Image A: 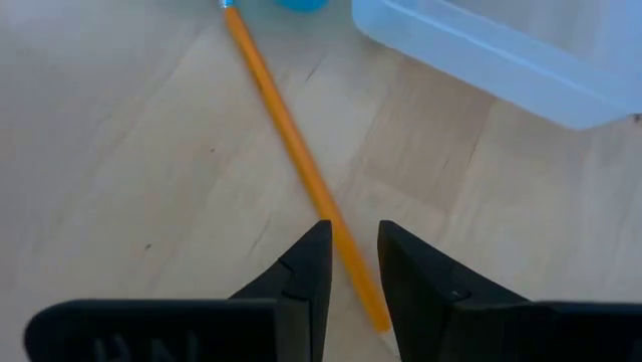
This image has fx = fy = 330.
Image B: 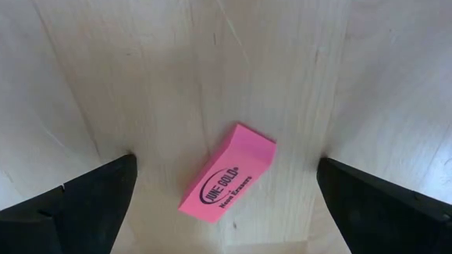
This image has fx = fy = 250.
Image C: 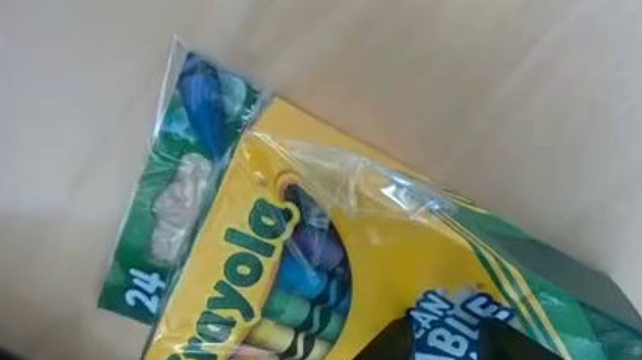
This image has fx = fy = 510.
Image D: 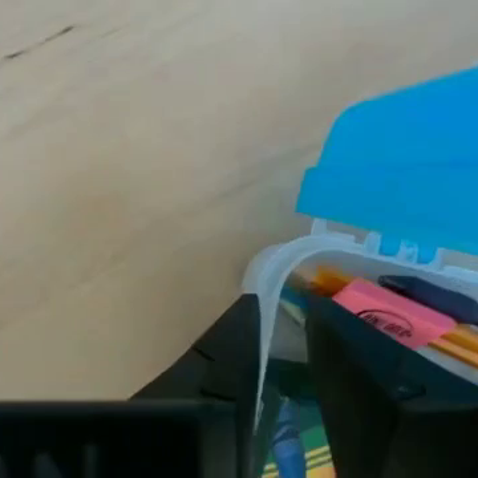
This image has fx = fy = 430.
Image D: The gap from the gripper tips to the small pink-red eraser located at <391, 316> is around 5 cm.
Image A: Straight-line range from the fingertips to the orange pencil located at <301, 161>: 5 cm.
